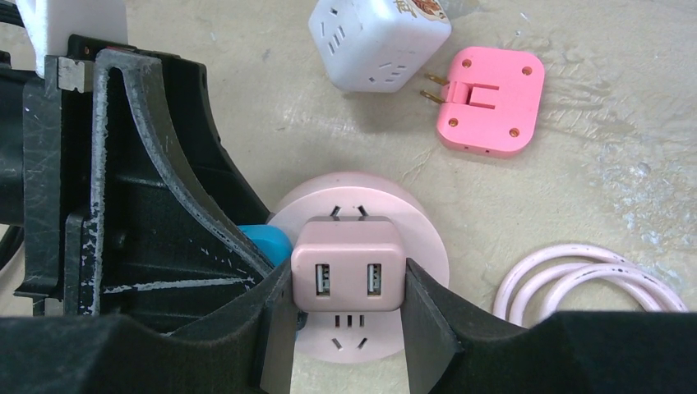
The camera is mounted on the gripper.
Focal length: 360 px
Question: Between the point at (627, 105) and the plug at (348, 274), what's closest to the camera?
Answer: the plug at (348, 274)

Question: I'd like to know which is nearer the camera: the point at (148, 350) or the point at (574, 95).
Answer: the point at (148, 350)

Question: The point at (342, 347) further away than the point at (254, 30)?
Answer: no

